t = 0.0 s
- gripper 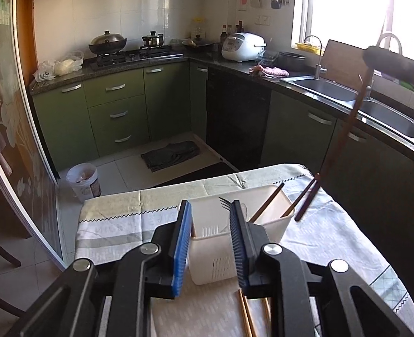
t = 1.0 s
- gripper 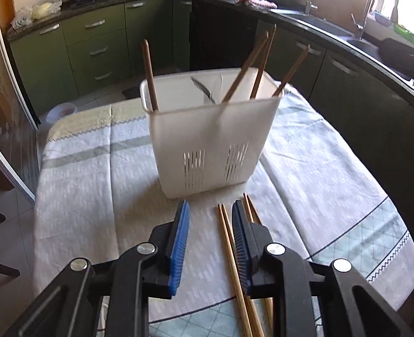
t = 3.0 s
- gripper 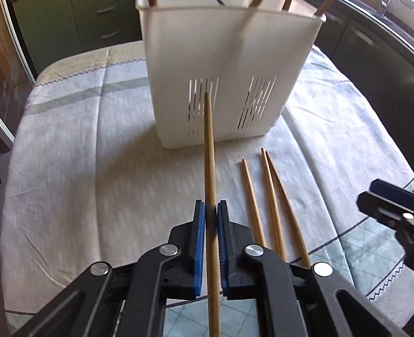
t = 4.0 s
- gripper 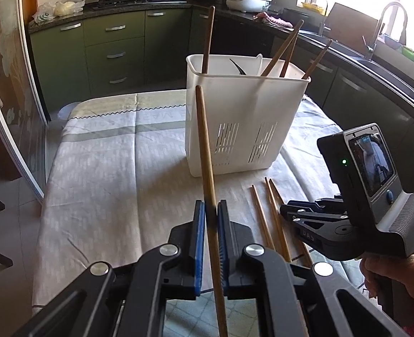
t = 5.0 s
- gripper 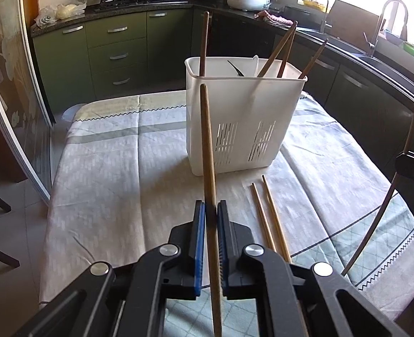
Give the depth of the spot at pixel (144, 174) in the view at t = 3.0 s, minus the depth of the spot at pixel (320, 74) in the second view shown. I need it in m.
-0.57 metres
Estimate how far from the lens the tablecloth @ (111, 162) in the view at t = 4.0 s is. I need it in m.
0.32 metres
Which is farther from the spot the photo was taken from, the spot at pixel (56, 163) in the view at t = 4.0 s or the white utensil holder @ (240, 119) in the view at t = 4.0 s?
the spot at pixel (56, 163) in the view at t = 4.0 s
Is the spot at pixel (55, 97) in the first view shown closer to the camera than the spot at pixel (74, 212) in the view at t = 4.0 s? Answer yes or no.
no
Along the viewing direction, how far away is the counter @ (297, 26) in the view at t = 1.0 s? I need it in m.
0.75 metres
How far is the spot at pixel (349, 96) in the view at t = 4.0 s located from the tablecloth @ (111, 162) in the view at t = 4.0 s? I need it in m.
0.92 metres
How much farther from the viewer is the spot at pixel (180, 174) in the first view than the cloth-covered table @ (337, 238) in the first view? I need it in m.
1.29 metres
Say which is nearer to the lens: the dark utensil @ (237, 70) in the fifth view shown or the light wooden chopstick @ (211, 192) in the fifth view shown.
the light wooden chopstick
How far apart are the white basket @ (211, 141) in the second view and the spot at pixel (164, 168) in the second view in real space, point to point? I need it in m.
0.06 metres
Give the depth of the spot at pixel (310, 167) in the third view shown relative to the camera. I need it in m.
0.24 metres
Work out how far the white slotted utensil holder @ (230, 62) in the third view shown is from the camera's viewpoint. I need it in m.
0.15 metres
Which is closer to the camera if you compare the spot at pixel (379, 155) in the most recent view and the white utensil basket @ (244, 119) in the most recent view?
the white utensil basket @ (244, 119) in the most recent view
